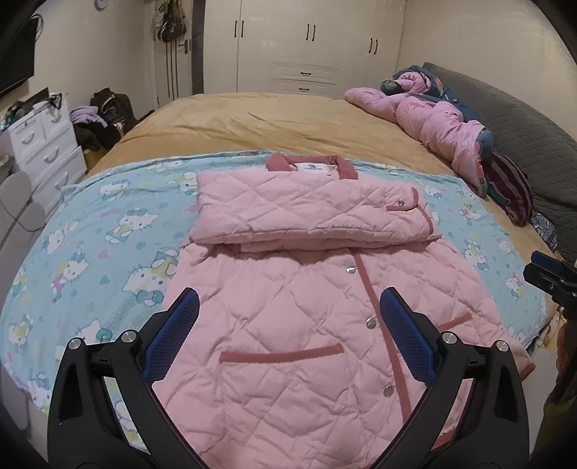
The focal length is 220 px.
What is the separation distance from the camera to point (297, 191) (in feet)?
1.297

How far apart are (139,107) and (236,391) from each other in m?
3.385

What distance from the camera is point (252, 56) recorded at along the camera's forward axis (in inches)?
75.92

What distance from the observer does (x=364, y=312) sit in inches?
11.04

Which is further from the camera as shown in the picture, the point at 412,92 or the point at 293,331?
the point at 412,92

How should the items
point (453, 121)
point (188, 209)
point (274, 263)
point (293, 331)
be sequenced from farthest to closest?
point (453, 121) → point (188, 209) → point (274, 263) → point (293, 331)

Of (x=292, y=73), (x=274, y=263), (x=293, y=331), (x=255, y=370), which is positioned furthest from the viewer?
(x=292, y=73)

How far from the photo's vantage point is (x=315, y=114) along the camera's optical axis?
3.630 ft

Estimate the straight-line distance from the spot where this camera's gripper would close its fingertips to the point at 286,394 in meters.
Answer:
0.155

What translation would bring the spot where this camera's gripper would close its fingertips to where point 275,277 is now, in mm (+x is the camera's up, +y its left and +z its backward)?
(-33, 18, -179)

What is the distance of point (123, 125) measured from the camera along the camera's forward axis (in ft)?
4.483

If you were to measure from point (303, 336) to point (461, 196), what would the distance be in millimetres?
778

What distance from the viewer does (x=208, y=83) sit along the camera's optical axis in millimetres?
2071

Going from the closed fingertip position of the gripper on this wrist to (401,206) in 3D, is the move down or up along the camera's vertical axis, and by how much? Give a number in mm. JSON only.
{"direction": "up", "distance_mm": 82}

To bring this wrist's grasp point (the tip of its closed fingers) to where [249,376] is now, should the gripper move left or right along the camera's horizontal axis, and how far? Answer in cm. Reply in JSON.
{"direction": "left", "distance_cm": 4.2}

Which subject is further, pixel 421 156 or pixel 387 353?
pixel 421 156

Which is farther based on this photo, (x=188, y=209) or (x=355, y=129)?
(x=355, y=129)

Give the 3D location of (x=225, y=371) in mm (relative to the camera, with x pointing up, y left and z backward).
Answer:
(-158, 70, -205)

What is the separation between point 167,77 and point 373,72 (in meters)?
2.760

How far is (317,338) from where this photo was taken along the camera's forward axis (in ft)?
0.806

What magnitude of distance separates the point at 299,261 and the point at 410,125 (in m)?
1.190

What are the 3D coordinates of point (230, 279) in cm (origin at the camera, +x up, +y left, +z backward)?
(-7.1, 8.2, -30.5)

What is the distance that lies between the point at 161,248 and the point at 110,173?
40.8 centimetres

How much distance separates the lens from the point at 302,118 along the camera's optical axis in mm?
1000

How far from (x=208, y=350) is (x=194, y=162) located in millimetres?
524

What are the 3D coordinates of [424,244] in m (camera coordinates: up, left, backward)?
(-0.029, -0.280, -0.395)

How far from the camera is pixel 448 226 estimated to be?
0.490 metres
